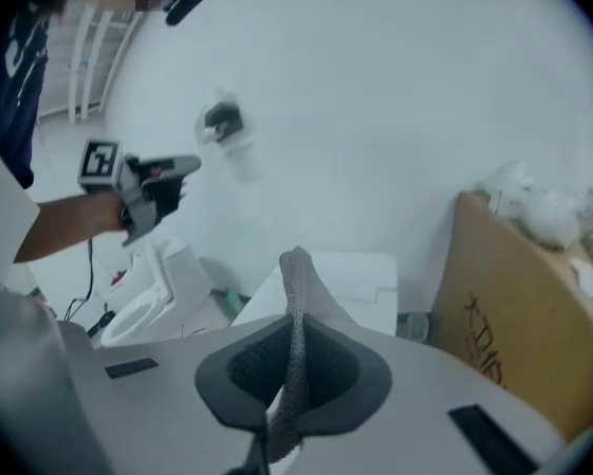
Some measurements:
the spot at pixel (367, 148) z distance from camera - 451 millimeters
the lid at (344, 281) z distance from camera - 459 millimeters
the spot at pixel (307, 132) z distance from camera - 502 millimeters
the spot at pixel (377, 153) z distance from camera - 446 millimeters
the spot at pixel (175, 266) z distance from camera - 739 millimeters
